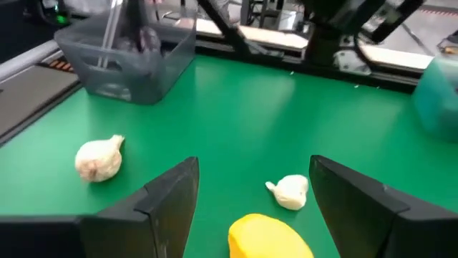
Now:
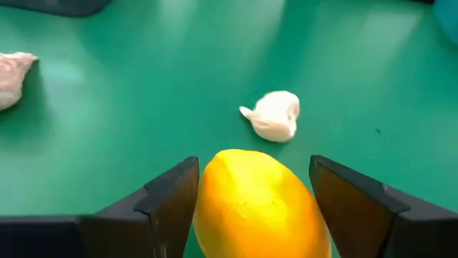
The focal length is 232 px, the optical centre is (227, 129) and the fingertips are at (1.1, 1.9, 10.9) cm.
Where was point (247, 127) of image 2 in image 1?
[271, 197]
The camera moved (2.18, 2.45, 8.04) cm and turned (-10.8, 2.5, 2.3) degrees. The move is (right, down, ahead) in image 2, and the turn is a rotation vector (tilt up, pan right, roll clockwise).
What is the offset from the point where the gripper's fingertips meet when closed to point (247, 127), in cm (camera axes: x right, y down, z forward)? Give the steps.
Same point in image 1: (271, 197)
Lens distortion: small
With the camera's turn undone = (271, 197) rotated by (10.8, -2.5, -2.3) degrees = (261, 150)
Parallax in y = 150 − 127 = 23 px
Pixels from centre = 150 − 129 = 21 px
Depth = (focal length × move down − pixels from centre × move ahead) ÷ parallax = (232 × 2.45 − 21 × 8.04) ÷ 23 = (568.4 − 168.84) ÷ 23 = 399.56 ÷ 23 = 17.4 cm
Right of the camera = (x − centre x) × depth ÷ focal length = (247 − 227) × 17.4 ÷ 232 = 1.5 cm
Down from the camera = (y − centre y) × depth ÷ focal length = (127 − 129) × 17.4 ÷ 232 = -0.1 cm
From the fingertips = (right, down, depth) − fingertips = (1.5, -0.1, 17.4) − (1.1, 1.9, 10.9) = (0.4, -2.0, 6.5) cm
Between the fingers? no
